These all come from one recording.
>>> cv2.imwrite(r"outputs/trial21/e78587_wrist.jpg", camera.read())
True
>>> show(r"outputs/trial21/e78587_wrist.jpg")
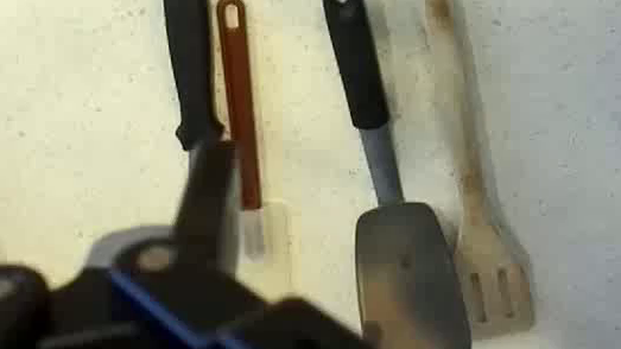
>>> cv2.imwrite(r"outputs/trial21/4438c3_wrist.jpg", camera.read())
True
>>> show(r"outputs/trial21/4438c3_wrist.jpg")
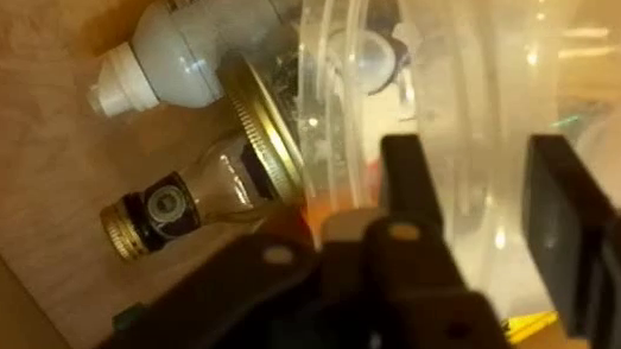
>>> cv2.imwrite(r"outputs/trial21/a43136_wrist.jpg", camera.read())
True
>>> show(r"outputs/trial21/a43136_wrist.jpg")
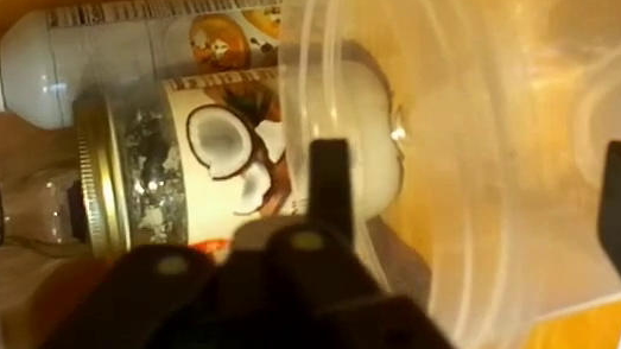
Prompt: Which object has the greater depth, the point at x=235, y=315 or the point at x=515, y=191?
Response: Comparing the point at x=515, y=191 and the point at x=235, y=315, the more distant object is the point at x=515, y=191.

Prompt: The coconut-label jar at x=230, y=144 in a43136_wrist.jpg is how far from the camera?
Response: The coconut-label jar at x=230, y=144 in a43136_wrist.jpg is at a depth of 35.2 centimeters.

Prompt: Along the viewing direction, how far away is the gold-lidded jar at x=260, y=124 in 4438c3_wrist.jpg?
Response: From where the picture was taken, the gold-lidded jar at x=260, y=124 in 4438c3_wrist.jpg is about 35.0 centimeters away.

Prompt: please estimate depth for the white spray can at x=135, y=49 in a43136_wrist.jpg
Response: The camera sees the white spray can at x=135, y=49 in a43136_wrist.jpg at a depth of 38.7 centimeters.

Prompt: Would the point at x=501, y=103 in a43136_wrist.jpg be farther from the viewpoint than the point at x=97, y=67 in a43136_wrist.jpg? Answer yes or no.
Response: No

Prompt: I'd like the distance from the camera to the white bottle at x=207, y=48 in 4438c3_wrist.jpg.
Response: The white bottle at x=207, y=48 in 4438c3_wrist.jpg lies at roughly 39.1 centimeters from the camera.

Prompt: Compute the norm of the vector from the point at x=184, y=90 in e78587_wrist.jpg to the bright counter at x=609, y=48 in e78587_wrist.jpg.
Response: Going straight from the point at x=184, y=90 in e78587_wrist.jpg to the bright counter at x=609, y=48 in e78587_wrist.jpg covers 30.4 centimeters.

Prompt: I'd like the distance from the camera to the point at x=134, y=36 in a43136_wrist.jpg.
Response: In camera coordinates, the point at x=134, y=36 in a43136_wrist.jpg has a depth of 39.1 centimeters.

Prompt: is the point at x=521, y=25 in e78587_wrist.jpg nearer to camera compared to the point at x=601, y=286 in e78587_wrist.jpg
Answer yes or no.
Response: Yes

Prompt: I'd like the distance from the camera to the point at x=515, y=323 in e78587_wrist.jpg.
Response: The point at x=515, y=323 in e78587_wrist.jpg lies at roughly 69.5 centimeters from the camera.

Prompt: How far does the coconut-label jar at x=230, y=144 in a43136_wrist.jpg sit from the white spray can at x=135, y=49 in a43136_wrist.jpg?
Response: The straight-line distance between the white spray can at x=135, y=49 in a43136_wrist.jpg and the coconut-label jar at x=230, y=144 in a43136_wrist.jpg is 7.3 centimeters.

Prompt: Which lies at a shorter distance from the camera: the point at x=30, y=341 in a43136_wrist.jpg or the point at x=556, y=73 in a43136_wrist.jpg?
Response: Between the point at x=30, y=341 in a43136_wrist.jpg and the point at x=556, y=73 in a43136_wrist.jpg, the one closer to the camera is the point at x=556, y=73 in a43136_wrist.jpg.

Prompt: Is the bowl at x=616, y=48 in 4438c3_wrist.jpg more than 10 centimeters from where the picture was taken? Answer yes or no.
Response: Yes

